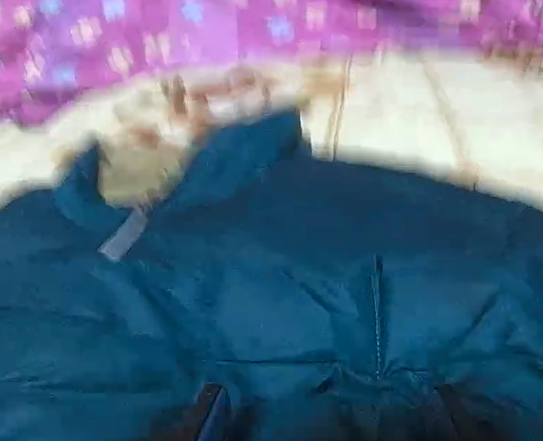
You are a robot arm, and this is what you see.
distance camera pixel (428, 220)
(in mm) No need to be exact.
197 mm
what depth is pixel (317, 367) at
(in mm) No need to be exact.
141 mm
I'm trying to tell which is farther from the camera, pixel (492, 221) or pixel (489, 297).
pixel (492, 221)
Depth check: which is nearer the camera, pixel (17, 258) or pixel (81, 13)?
pixel (17, 258)
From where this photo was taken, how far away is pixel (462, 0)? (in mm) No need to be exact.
611 mm
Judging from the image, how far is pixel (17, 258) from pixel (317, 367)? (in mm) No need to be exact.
198 mm
